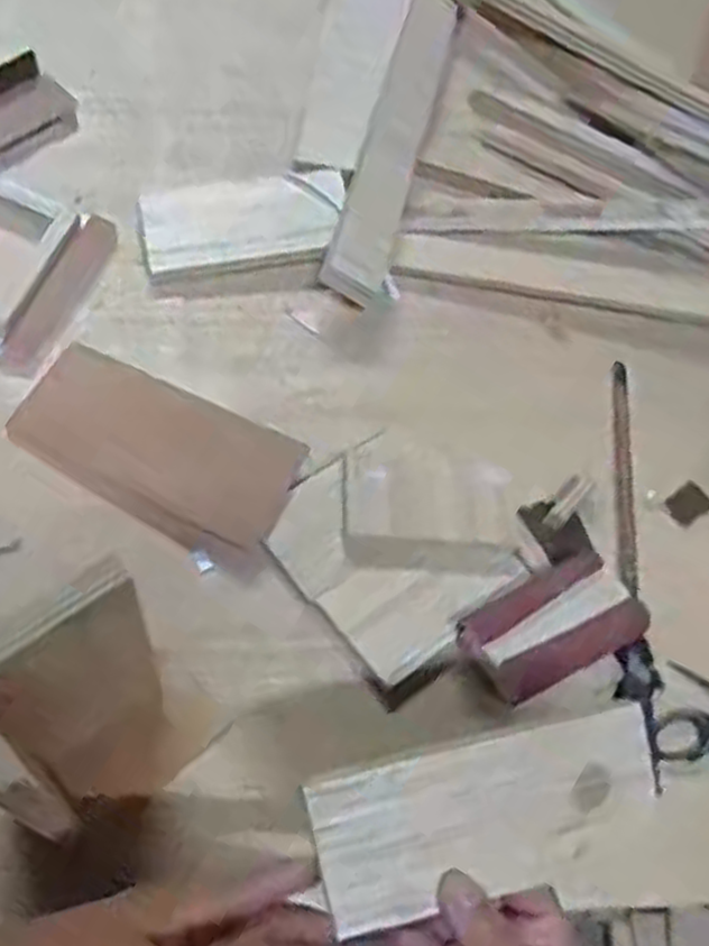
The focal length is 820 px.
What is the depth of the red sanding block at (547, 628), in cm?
49.9
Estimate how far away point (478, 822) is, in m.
0.350
